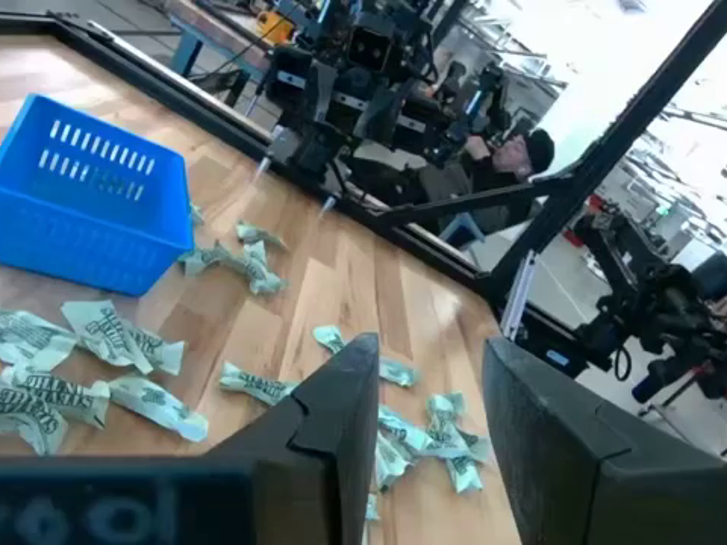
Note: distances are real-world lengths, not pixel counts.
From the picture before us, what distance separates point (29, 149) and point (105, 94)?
275 mm

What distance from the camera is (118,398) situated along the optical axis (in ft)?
0.883

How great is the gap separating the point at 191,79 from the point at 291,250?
136.5cm

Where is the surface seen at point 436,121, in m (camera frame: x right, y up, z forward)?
(0.085, 0.172, 0.558)

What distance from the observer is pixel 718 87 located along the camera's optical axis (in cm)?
327.5

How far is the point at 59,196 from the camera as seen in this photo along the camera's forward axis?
382mm

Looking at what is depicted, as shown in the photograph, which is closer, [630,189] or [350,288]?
[350,288]

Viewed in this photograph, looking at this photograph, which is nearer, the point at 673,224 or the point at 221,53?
the point at 221,53

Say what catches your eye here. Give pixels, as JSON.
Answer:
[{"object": "basket", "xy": [79, 199]}]

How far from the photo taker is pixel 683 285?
78.0 centimetres

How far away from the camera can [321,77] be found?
0.527 meters

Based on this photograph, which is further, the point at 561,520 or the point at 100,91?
the point at 100,91

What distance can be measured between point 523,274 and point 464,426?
0.382 m

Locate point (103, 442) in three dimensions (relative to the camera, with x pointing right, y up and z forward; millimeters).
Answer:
(-128, -85, 249)

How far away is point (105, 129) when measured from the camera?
0.388 meters

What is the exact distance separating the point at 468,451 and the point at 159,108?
1.897 ft

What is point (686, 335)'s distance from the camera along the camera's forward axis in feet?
2.414

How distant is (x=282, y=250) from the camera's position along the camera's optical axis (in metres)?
0.531
